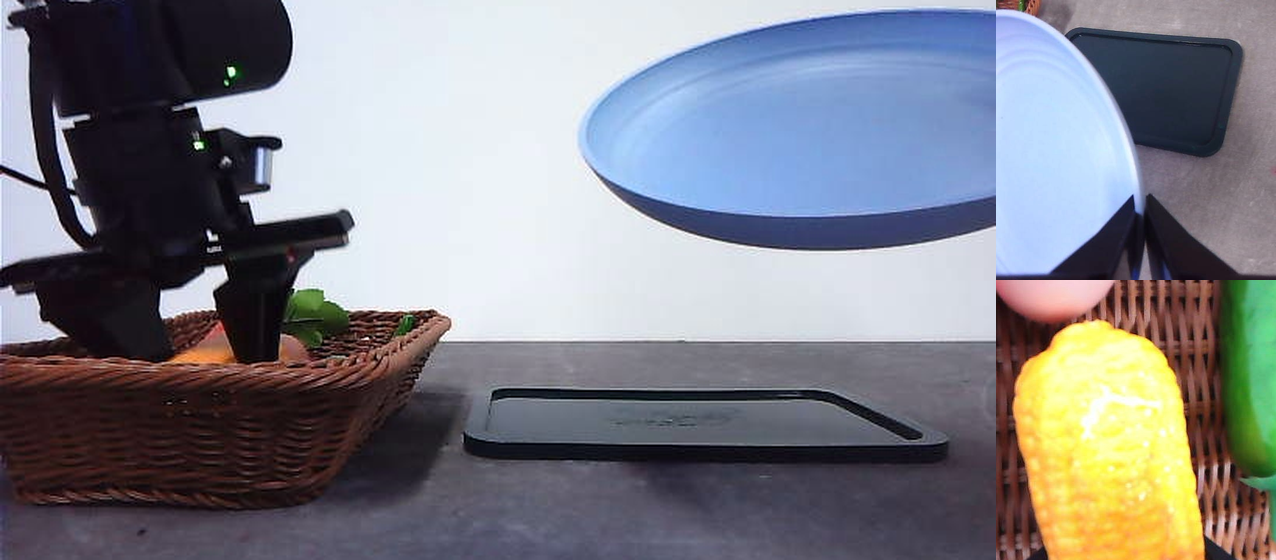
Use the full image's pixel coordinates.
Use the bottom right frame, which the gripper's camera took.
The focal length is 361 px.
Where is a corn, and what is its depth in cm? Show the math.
Pixel: (1117, 487)
Endpoints: (1033, 503), (1193, 476)
Apparent span = √((1193 − 1033)² + (503 − 476)²) = 162 px
Actual span ≈ 3.9 cm
Depth = focal length × actual span ÷ apparent span = 361 × 3.9 ÷ 162 = 8.7 cm
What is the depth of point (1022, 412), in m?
0.083
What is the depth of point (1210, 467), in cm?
14.5
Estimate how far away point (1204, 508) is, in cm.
14.7
